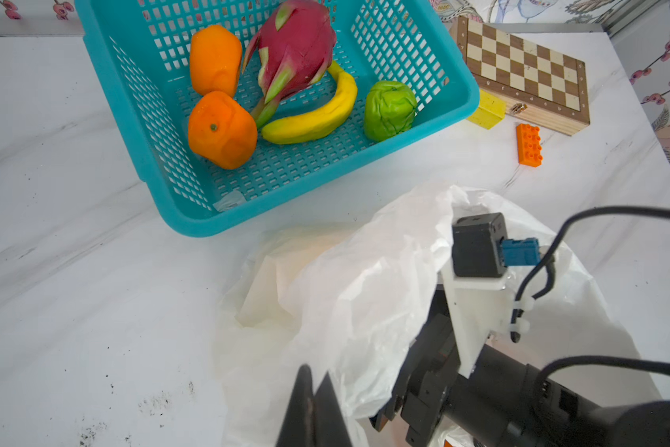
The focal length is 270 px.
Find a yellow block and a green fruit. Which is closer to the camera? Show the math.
Yellow block: at (489, 114), depth ≈ 40.2 cm
Green fruit: at (391, 101), depth ≈ 32.2 cm
Depths: 32.2 < 40.2
Closer to the camera: green fruit
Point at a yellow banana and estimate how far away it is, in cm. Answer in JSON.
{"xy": [304, 127], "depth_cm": 33.2}
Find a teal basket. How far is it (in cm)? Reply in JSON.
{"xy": [394, 40], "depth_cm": 35.4}
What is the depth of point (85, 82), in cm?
33.2
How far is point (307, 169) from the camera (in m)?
0.353
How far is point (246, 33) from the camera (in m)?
0.353
